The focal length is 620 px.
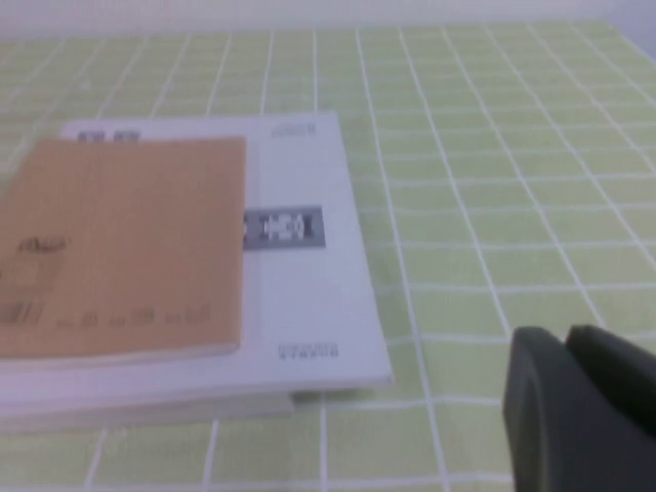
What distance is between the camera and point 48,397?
264 millimetres

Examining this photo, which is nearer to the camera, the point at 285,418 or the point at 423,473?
the point at 423,473

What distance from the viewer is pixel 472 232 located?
385 millimetres

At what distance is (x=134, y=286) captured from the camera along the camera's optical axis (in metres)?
0.311

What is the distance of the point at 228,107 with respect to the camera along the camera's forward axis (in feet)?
1.810

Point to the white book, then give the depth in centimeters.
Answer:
[309, 306], 30.7 centimeters

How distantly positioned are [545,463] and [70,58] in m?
0.710

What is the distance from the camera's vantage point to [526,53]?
2.055 feet

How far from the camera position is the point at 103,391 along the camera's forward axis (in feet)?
0.874

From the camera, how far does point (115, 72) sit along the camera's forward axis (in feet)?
2.073

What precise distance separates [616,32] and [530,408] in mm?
693

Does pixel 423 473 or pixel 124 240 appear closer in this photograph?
pixel 423 473

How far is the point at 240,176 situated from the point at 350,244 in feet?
0.315

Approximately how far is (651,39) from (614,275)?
0.504m

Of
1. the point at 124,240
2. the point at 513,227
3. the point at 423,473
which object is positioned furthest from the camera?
the point at 513,227

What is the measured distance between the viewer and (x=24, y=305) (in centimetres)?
29.8

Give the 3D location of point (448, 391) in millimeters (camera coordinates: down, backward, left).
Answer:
(63, -285, -59)

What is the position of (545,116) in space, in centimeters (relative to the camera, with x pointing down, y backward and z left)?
(-11.3, -51.3, -18.5)
